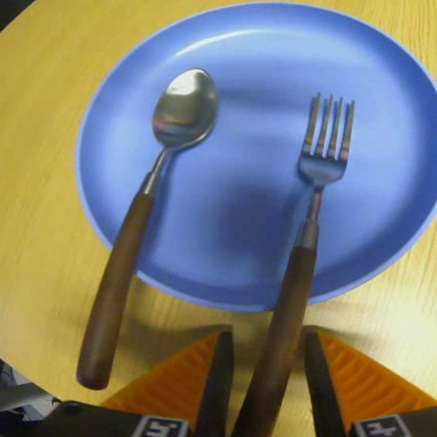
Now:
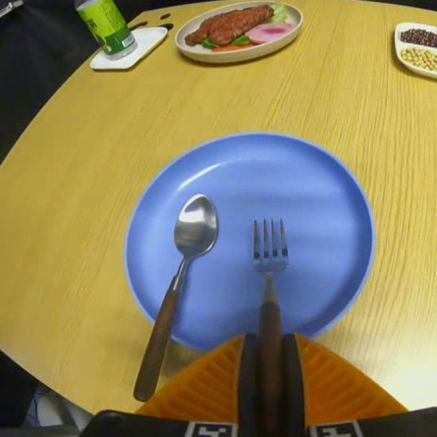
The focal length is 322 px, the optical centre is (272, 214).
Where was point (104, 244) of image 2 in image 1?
[59, 146]
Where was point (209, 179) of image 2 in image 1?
[211, 52]
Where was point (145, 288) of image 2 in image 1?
[104, 199]
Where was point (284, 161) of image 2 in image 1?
[313, 39]
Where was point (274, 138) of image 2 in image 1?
[302, 12]
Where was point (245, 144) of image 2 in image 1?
[261, 17]
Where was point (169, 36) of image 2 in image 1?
out of view
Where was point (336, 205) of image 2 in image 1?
[385, 95]
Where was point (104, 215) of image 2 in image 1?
[64, 112]
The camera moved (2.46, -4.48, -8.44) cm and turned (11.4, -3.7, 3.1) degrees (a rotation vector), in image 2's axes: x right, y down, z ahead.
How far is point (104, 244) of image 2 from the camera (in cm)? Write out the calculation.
Same point in image 1: (59, 146)
Lens distortion: too large to triangulate
Estimated depth ≈ 30.7 cm
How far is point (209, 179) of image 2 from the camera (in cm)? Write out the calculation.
Same point in image 1: (211, 52)
Lens distortion: too large to triangulate
Estimated depth ≈ 31.0 cm
